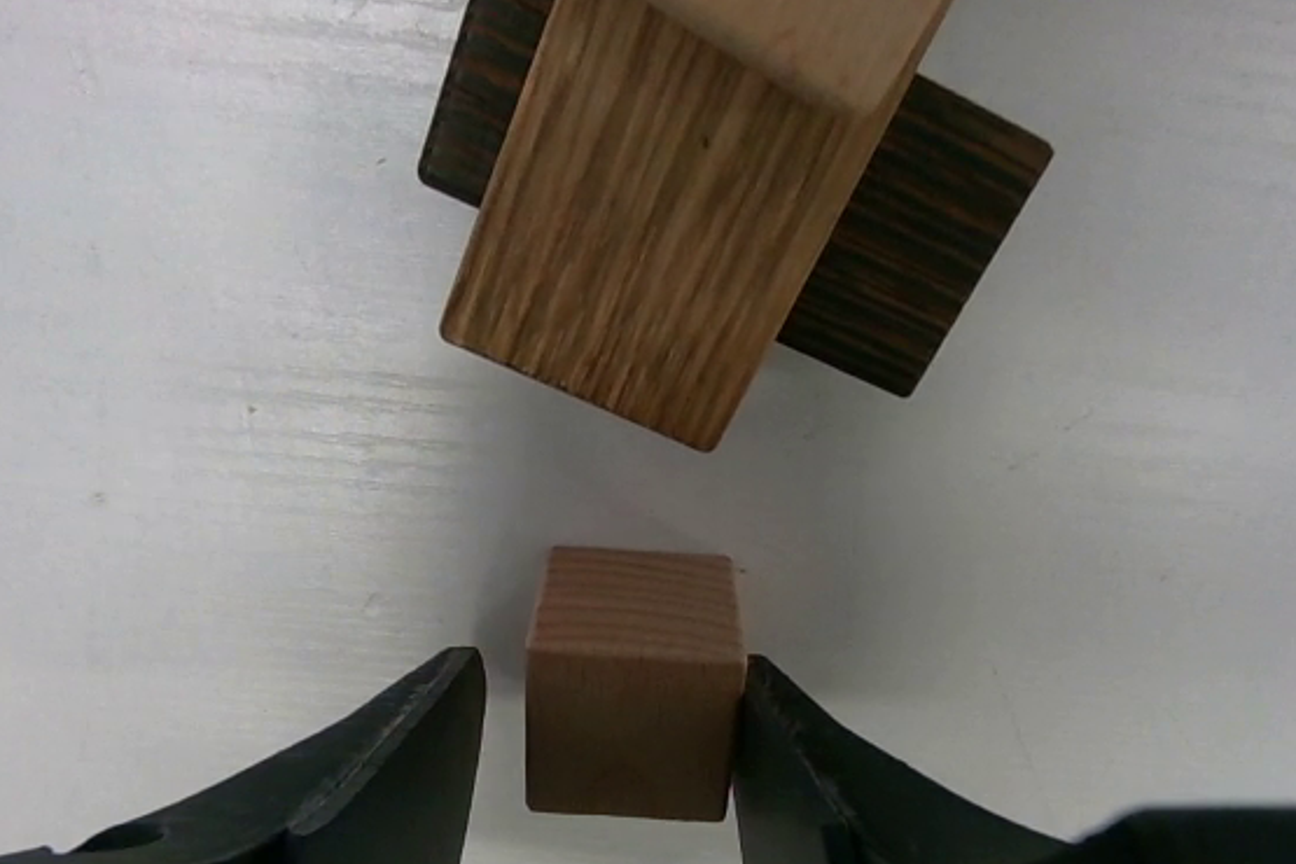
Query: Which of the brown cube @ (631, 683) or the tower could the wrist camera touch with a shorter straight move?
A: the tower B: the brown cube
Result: A
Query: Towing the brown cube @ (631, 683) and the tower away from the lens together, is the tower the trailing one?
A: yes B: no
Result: A
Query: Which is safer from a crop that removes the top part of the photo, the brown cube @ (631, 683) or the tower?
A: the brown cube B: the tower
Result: A
